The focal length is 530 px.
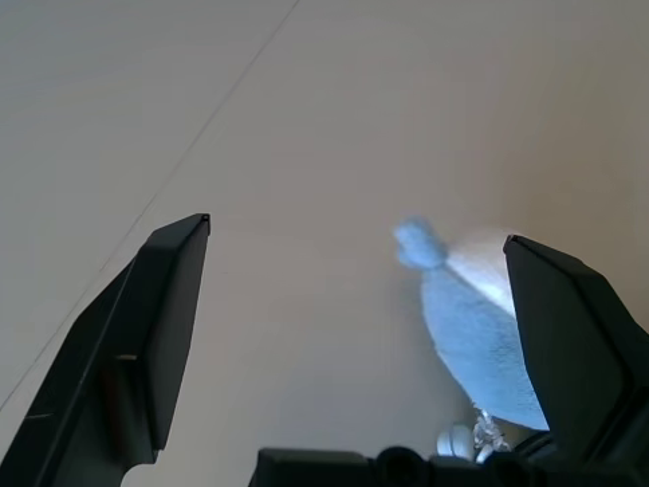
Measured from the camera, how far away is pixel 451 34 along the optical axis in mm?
407

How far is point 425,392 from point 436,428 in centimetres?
1.7

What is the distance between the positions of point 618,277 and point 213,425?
212 millimetres

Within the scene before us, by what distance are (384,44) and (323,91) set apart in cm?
6.7

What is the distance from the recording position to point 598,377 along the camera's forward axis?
3.47 inches

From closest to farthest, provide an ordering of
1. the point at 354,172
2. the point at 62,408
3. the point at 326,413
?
the point at 62,408, the point at 326,413, the point at 354,172

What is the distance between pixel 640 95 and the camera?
0.318m

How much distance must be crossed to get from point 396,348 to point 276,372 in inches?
2.49

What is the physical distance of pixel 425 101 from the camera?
0.370 meters

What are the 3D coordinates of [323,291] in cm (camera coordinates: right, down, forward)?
(0.0, 2.7, 30.0)

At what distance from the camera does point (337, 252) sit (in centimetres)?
31.4

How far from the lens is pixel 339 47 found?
1.442ft

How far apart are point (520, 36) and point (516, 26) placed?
0.015 metres

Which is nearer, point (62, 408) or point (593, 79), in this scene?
point (62, 408)

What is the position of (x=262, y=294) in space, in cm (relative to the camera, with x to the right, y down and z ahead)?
(-3.6, 2.9, 31.0)

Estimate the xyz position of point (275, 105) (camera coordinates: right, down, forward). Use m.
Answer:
(-0.039, -0.110, 0.417)

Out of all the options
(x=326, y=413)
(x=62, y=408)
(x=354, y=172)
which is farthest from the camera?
(x=354, y=172)

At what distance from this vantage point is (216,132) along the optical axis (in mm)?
415

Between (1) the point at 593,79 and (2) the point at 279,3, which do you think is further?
(2) the point at 279,3

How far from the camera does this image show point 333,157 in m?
0.363

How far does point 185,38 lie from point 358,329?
39.1 cm

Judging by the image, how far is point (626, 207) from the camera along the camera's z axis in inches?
10.94

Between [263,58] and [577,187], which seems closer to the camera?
[577,187]
